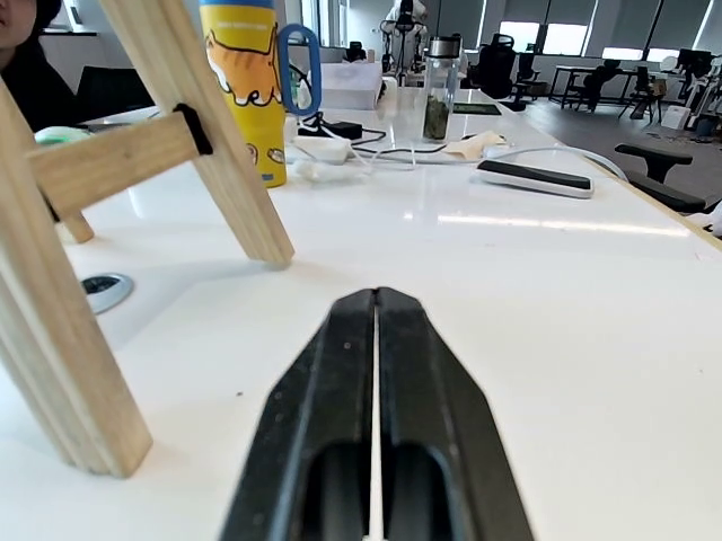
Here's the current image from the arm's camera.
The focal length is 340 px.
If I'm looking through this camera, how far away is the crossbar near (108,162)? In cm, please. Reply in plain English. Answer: In camera coordinates, the crossbar near (108,162) has a depth of 14.9 cm.
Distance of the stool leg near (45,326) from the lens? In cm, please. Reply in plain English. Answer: In camera coordinates, the stool leg near (45,326) has a depth of 11.3 cm.
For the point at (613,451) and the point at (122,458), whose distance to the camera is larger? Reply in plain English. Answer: Comparing the point at (122,458) and the point at (613,451), the more distant object is the point at (613,451).
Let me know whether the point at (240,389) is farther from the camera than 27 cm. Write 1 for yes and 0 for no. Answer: 0
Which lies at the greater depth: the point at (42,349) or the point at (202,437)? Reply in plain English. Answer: Comparing the point at (202,437) and the point at (42,349), the more distant object is the point at (202,437).
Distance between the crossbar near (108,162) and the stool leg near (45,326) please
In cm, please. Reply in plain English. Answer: Measured in 3D, the distance from the crossbar near (108,162) to the stool leg near (45,326) is 7.6 cm.
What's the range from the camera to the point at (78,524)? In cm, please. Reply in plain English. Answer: Judging by eye, the point at (78,524) is 12.4 cm from the camera.
